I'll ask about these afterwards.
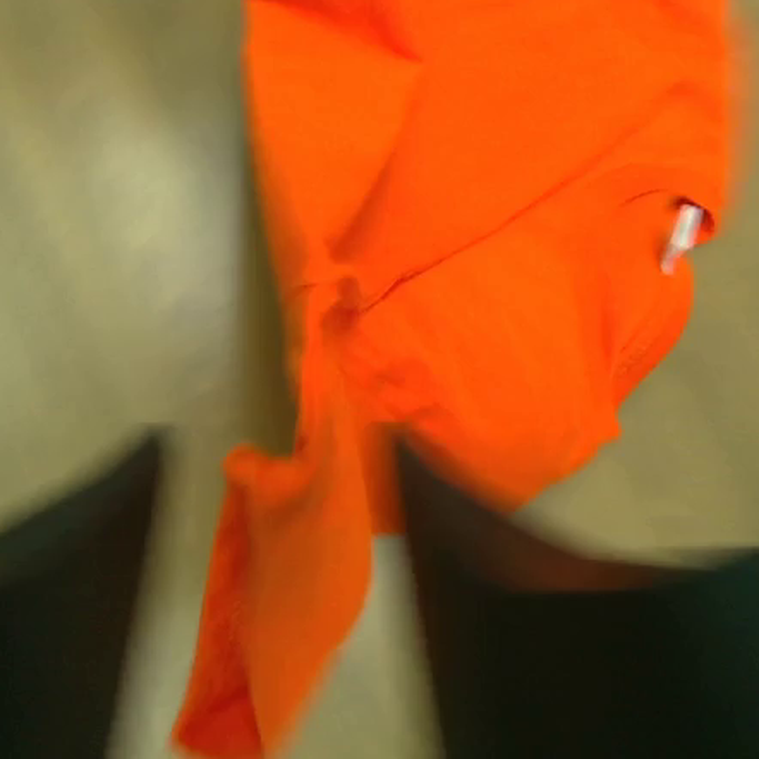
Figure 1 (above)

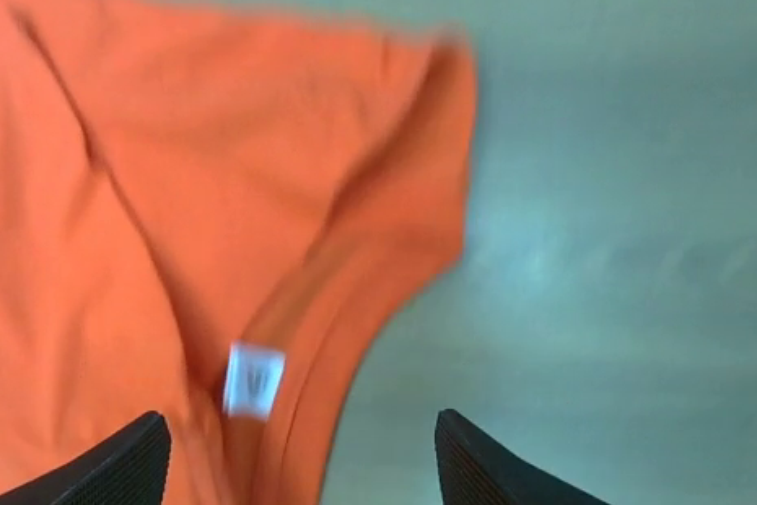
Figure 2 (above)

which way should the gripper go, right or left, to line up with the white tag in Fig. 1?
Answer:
Right
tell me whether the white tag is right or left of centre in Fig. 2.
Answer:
Left
